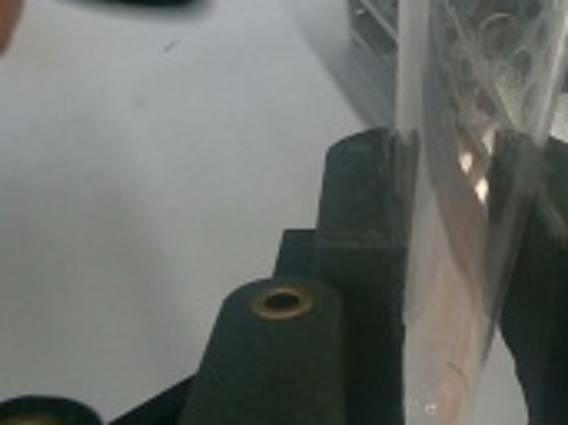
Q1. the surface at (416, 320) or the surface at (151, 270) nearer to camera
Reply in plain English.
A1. When the surface at (416, 320) and the surface at (151, 270) are compared by distance to the camera, the closer is the surface at (416, 320).

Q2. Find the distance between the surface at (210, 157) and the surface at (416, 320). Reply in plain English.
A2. The distance of the surface at (210, 157) from the surface at (416, 320) is about 23.3 centimeters.

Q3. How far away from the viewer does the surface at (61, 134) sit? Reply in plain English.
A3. The depth of the surface at (61, 134) is 34.0 centimeters.

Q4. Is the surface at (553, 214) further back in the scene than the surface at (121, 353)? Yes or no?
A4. No

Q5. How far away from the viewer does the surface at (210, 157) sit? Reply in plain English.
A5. The z-distance from the camera to the surface at (210, 157) is 31.7 centimeters.

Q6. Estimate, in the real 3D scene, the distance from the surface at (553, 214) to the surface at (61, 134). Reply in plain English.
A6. distance from the surface at (553, 214) to the surface at (61, 134) is roughly 29.4 centimeters

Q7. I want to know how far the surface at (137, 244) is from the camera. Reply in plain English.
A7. From where the picture was taken, the surface at (137, 244) is about 29.5 centimeters away.

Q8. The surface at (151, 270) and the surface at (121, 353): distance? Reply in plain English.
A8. The surface at (151, 270) and the surface at (121, 353) sit about 3.5 centimeters from each other.

